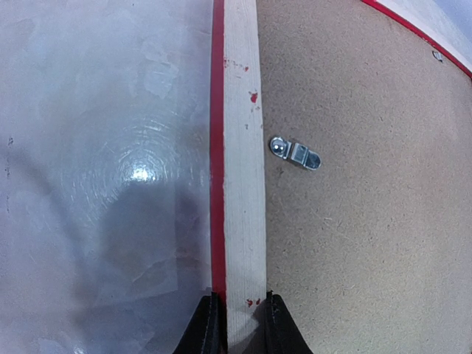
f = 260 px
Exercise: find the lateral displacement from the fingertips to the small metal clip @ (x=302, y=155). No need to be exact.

1 inch to the right

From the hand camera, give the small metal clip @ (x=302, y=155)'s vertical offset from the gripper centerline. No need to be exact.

2 inches up

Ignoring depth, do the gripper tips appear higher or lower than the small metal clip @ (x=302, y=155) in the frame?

lower

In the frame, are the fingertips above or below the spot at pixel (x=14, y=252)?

below

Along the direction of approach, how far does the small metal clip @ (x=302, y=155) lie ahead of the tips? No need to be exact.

2 inches

